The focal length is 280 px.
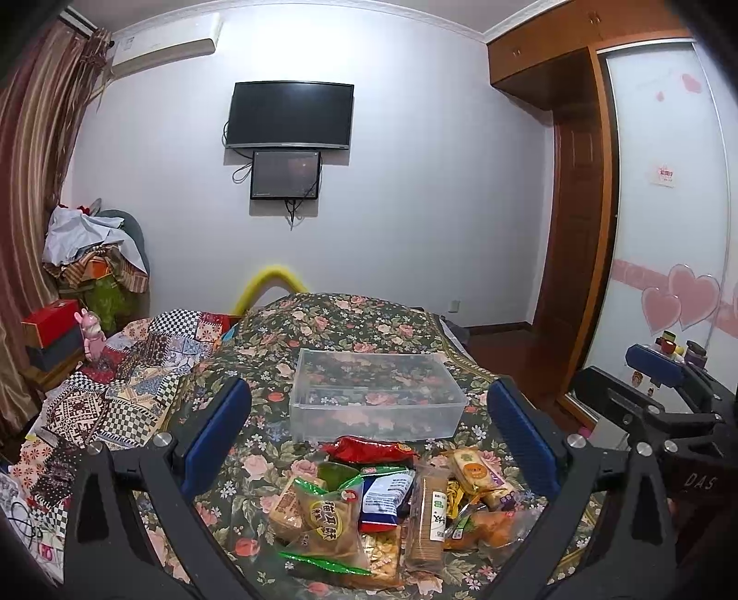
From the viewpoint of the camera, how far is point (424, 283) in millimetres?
1937

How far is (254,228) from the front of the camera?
1539 mm

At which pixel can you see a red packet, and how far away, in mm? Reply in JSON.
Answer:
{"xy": [371, 450], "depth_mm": 296}

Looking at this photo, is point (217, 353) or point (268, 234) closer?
point (217, 353)

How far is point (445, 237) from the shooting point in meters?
1.866

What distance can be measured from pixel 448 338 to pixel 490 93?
1.933 m

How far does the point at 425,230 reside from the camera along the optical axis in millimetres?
1811

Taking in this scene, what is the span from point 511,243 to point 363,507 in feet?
7.279

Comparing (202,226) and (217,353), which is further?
(202,226)

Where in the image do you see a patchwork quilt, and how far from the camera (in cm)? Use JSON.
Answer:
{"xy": [134, 369], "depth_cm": 67.3}

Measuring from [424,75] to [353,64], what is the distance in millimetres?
483

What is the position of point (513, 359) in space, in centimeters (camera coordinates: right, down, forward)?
(105.6, 44.8, 186.0)

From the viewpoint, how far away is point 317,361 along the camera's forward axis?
0.488 m

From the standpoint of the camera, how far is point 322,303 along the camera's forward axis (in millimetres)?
906

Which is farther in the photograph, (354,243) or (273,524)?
(354,243)

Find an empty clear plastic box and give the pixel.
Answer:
[376, 395]

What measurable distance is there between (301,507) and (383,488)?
0.302 ft

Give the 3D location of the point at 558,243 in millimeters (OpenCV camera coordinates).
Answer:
(1525, -441, 1892)

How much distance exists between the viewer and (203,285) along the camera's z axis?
154.7 centimetres

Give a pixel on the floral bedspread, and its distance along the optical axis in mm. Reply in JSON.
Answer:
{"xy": [342, 319], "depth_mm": 869}

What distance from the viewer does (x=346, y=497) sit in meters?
0.213

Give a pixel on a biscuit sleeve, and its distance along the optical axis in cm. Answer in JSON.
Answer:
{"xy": [429, 517], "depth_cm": 21.7}
